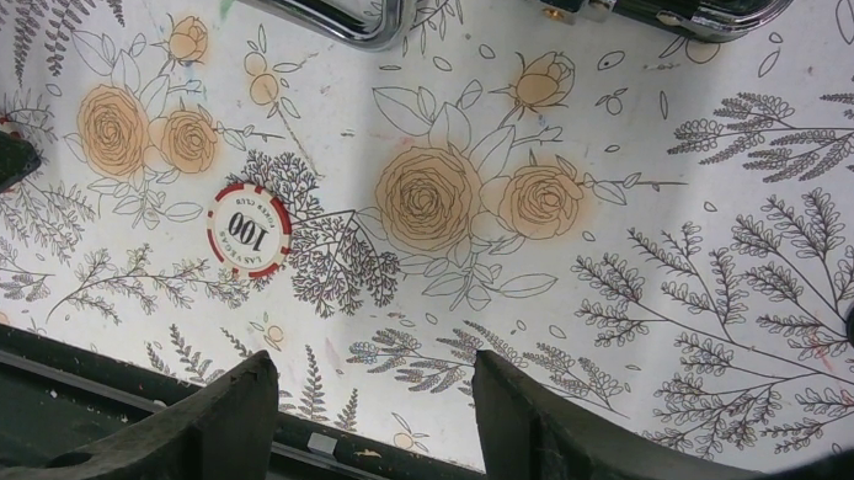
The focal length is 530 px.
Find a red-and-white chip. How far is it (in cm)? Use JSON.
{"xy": [247, 218], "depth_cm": 22.4}
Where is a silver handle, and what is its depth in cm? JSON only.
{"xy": [378, 33], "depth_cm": 17.7}
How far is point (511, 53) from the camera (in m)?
0.177
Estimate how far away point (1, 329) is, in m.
0.300
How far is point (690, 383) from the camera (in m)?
0.187
